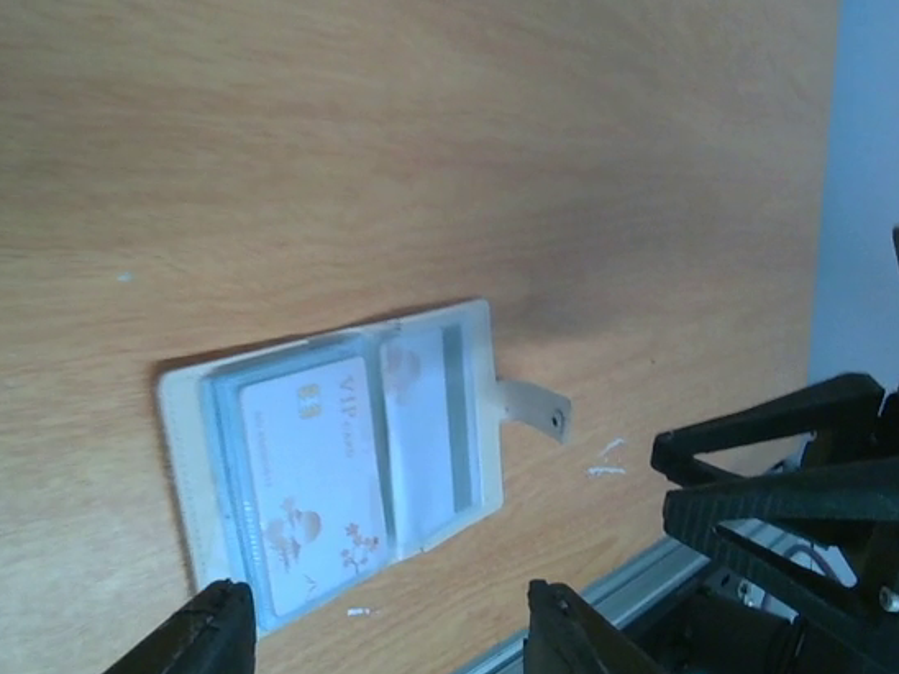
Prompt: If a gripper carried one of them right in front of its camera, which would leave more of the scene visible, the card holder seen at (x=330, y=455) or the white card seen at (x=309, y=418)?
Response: the white card

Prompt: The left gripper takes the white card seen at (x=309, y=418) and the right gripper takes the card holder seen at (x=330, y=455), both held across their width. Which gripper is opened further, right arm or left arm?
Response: right arm

